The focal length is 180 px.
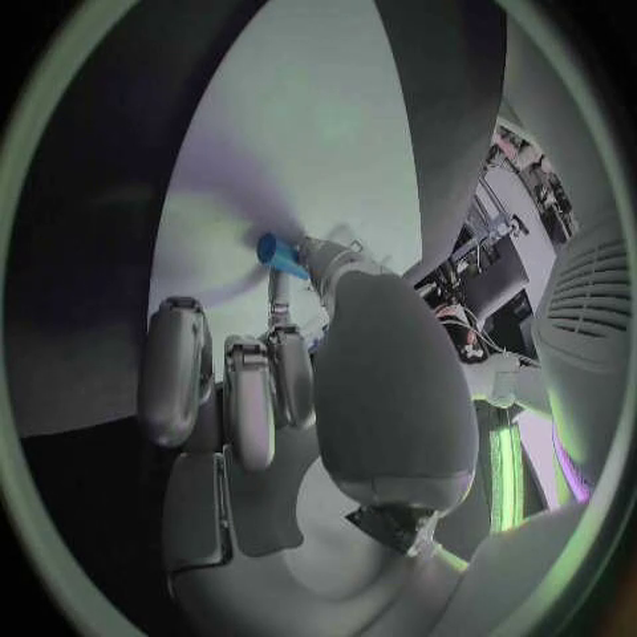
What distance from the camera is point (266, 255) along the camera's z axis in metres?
0.101

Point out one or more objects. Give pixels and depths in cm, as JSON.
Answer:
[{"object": "small blue peg", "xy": [282, 251], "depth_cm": 10.5}]

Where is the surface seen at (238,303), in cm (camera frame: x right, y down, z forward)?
(-6.2, -1.0, 13.9)

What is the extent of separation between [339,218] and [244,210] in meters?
0.066

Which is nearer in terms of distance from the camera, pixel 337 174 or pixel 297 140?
pixel 297 140

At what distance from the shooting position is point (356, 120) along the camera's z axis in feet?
0.207

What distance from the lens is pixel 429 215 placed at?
180 millimetres

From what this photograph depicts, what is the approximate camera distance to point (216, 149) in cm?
5.0

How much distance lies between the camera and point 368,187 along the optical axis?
0.343ft

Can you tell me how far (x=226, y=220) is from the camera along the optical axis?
0.256 ft

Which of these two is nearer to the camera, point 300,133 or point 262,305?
point 300,133

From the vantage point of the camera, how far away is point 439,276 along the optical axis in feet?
2.218

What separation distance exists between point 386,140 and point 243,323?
168 mm

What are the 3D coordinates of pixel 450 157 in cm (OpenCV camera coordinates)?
(12.2, -11.5, 10.6)

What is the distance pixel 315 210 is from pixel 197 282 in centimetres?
8.2

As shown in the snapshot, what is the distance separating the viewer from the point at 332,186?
9.3 centimetres

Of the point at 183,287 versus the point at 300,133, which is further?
the point at 183,287

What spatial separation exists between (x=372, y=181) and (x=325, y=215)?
37 mm
